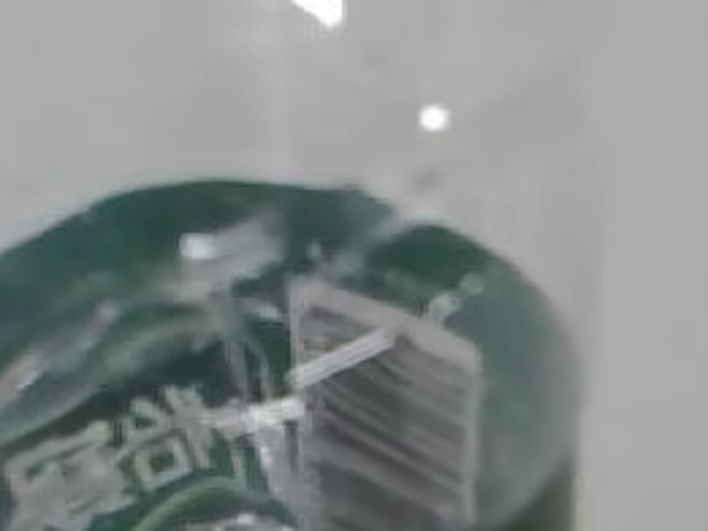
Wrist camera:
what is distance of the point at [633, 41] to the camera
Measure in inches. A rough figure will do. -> Around 15 in
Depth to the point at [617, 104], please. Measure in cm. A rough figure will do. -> Around 38 cm
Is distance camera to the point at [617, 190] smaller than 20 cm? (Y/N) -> N
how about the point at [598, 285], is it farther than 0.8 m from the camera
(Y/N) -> N
